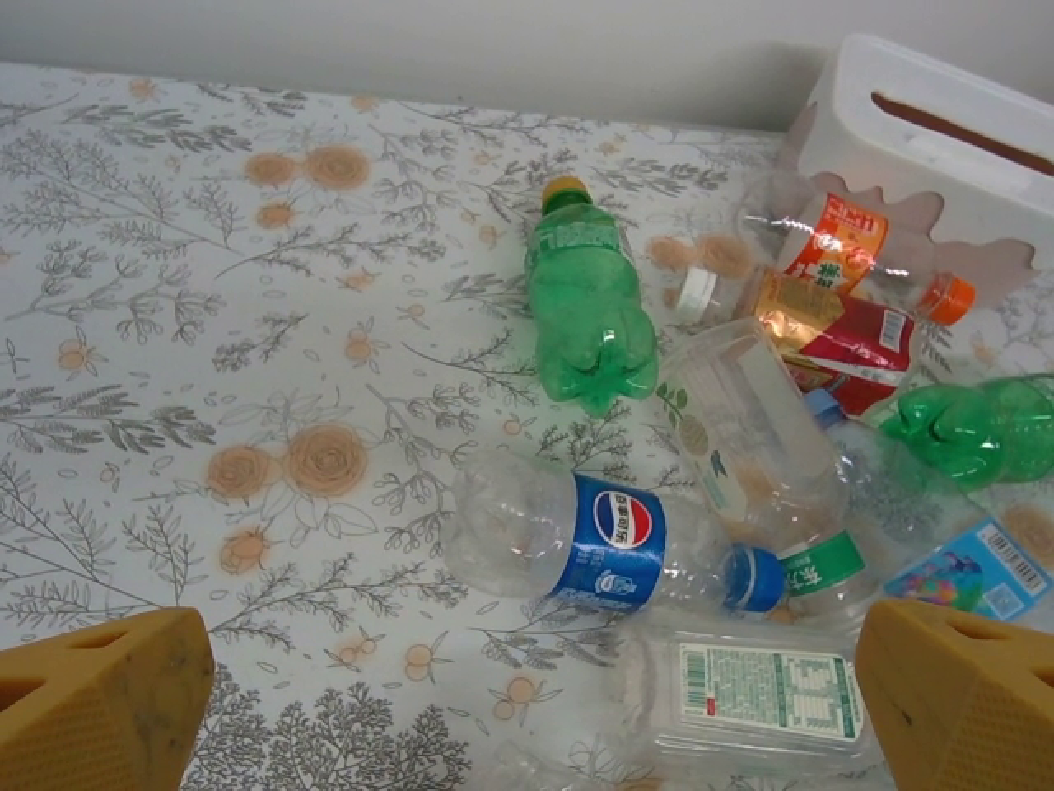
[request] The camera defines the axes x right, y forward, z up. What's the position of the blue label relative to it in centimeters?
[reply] (3.7, 26.6, -6.2)
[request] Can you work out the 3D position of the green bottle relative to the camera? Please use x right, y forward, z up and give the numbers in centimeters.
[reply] (3.4, 32.2, 4.5)
